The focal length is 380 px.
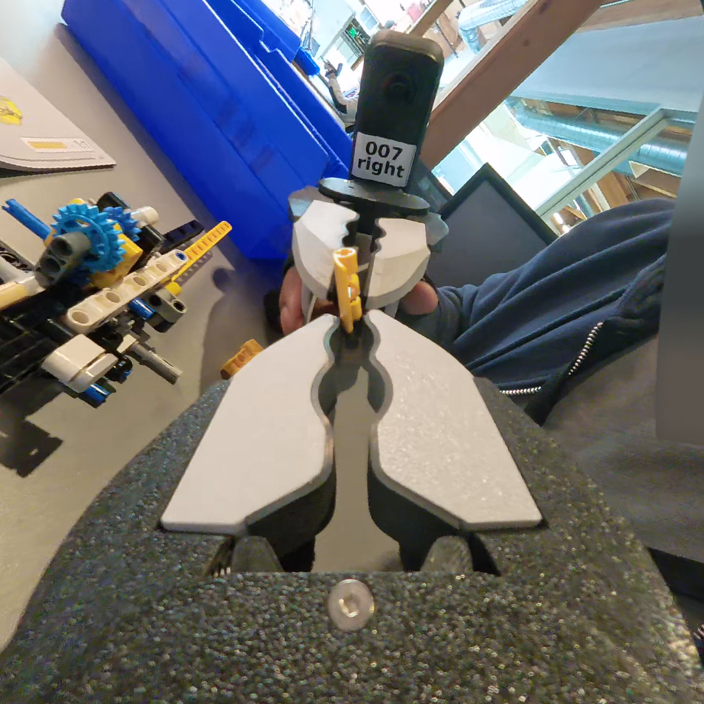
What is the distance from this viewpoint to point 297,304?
235 millimetres

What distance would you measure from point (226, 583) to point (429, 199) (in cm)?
121.2

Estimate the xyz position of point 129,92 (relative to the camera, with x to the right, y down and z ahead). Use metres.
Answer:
(-0.183, -0.213, 0.311)

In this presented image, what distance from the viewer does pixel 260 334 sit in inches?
10.17

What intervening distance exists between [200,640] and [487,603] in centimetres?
3.6

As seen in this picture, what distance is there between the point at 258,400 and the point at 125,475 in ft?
0.096

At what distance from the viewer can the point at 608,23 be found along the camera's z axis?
135.28 inches

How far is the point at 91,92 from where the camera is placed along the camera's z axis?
285mm

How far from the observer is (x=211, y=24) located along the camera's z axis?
0.265 m

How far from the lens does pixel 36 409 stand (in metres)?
0.132

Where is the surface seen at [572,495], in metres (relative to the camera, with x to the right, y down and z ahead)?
(0.039, 0.025, 0.068)

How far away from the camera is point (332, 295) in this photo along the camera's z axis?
0.150 metres

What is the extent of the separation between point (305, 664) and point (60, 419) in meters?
0.134

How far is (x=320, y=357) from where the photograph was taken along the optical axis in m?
0.104

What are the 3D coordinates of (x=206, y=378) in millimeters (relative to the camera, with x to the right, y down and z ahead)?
(-75, 14, 198)

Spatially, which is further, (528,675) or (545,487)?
(545,487)

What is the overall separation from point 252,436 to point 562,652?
6.0 centimetres

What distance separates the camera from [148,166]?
28.0 centimetres

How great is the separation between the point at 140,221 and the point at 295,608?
0.146m
